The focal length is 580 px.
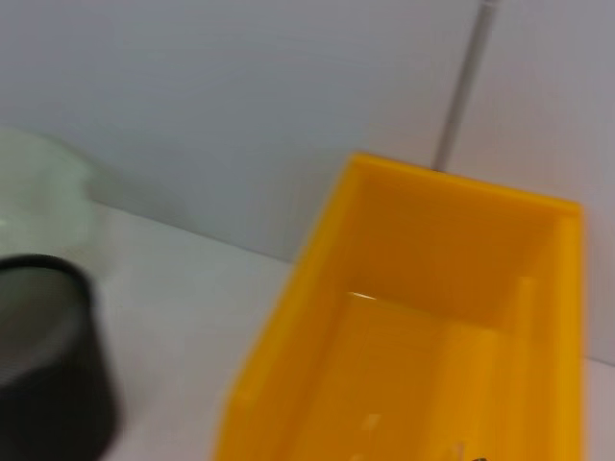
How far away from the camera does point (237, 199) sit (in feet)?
1.439

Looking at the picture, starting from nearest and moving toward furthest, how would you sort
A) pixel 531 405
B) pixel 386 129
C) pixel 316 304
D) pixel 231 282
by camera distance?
pixel 531 405 < pixel 316 304 < pixel 386 129 < pixel 231 282

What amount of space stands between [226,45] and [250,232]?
152 millimetres

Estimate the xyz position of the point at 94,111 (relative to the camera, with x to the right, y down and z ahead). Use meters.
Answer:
(-0.163, -0.089, 0.436)

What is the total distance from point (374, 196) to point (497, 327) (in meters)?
0.137

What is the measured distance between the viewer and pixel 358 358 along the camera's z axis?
1.291 feet

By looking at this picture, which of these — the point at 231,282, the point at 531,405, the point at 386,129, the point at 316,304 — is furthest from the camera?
the point at 231,282

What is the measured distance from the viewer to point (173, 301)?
42.3 centimetres

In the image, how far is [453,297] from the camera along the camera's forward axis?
406 mm

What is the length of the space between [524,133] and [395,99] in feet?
0.241

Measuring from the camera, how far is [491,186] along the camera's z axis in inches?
13.49

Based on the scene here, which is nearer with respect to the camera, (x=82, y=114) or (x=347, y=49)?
(x=347, y=49)

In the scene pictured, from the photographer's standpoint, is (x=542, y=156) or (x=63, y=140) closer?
(x=542, y=156)

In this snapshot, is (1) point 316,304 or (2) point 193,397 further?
(2) point 193,397

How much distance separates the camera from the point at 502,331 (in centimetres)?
40.1

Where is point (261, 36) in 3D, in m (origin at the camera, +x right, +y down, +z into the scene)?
(-0.031, -0.114, 0.343)

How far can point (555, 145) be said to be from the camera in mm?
320

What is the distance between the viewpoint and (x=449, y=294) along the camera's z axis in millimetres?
406

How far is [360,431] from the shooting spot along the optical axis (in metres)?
0.354

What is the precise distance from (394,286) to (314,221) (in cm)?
7.5

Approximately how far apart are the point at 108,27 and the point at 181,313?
0.198 m

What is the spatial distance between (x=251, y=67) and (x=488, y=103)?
0.470ft

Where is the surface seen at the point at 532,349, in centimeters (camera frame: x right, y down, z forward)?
(11.3, 6.1, 30.3)
